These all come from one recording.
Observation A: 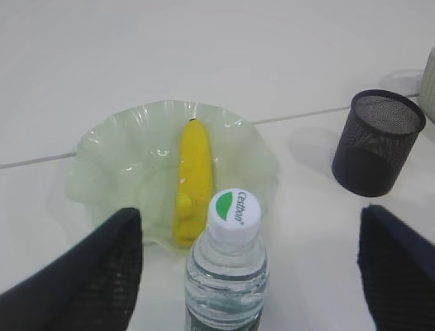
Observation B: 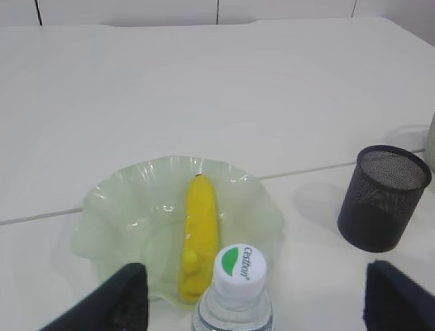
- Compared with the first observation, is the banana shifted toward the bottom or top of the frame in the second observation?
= bottom
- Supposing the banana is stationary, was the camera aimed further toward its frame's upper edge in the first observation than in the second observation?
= no
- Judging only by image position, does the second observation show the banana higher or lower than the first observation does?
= lower
